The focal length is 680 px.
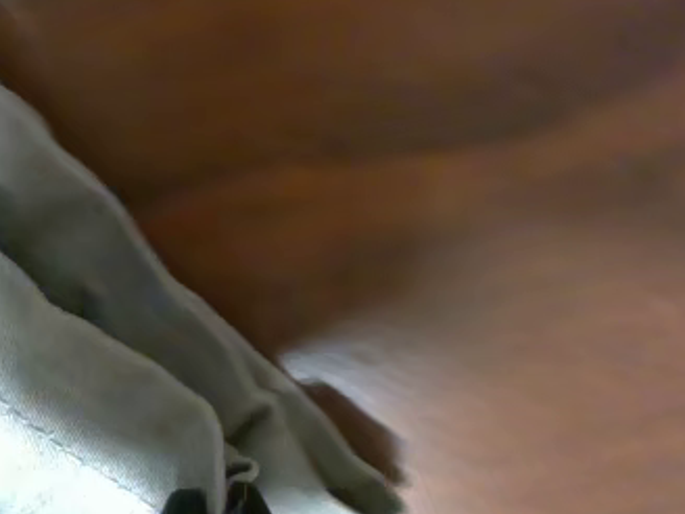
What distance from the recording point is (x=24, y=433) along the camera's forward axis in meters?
0.100

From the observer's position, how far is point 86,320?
0.098m

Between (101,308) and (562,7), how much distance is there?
7.4cm

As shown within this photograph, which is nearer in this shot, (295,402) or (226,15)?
(226,15)

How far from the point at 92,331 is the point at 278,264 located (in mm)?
30

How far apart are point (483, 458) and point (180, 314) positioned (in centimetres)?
5.6

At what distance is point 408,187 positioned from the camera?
98 mm

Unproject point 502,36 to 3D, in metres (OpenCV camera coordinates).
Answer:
(0.019, -0.028, 0.092)

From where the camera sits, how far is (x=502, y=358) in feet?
0.359

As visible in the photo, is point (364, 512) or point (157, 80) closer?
point (157, 80)

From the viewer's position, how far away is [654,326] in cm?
11.1

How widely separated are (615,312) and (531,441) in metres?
0.025

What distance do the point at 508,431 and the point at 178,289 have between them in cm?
5.8

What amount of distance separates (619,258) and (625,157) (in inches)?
0.58

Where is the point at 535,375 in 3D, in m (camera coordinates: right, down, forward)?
(0.029, 0.018, 0.111)

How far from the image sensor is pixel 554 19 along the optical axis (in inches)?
3.65

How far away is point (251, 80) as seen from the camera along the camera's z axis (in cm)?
8.9

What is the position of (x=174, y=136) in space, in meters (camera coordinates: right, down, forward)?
(-0.023, -0.016, 0.090)

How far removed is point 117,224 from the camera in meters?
0.092

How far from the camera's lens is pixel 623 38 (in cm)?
9.5

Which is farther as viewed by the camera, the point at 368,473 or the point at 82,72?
the point at 368,473
